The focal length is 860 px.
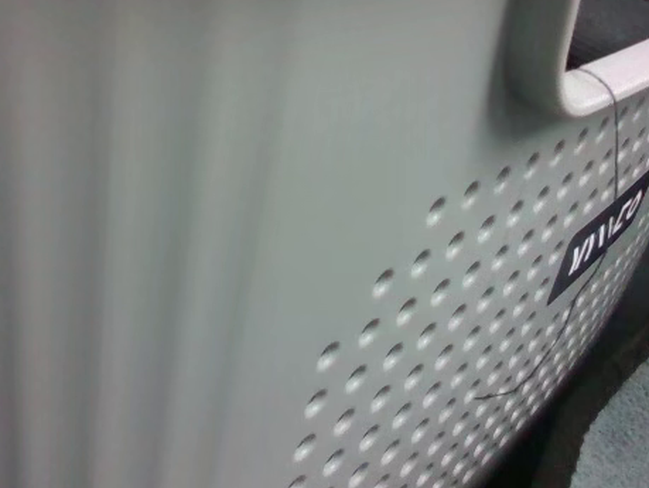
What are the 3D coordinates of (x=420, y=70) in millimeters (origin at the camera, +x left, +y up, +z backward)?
(-12, 23, -112)

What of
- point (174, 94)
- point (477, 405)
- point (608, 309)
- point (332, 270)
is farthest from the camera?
point (608, 309)

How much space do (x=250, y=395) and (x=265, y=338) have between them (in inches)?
0.40

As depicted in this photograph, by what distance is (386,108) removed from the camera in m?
0.11

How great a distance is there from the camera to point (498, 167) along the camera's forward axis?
14.8 cm

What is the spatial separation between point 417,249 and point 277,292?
0.03 metres

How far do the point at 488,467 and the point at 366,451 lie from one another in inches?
3.77

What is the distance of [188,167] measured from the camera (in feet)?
0.30

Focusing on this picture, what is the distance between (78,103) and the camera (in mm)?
82

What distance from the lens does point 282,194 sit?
0.10 metres

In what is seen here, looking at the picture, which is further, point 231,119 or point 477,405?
point 477,405

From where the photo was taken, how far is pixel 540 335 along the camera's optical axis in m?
0.22

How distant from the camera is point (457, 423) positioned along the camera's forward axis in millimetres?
205

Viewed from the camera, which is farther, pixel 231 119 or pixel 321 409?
pixel 321 409

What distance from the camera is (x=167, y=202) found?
0.09 m

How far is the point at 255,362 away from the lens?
117mm

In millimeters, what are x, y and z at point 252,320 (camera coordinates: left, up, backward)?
(9, -10, -112)

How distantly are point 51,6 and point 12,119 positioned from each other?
13mm

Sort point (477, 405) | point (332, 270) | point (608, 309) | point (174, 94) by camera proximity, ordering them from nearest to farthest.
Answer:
point (174, 94), point (332, 270), point (477, 405), point (608, 309)

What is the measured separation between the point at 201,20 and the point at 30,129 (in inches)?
0.79

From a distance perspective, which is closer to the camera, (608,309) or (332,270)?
(332,270)

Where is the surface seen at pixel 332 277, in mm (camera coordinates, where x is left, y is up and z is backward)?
(-1, -5, -122)
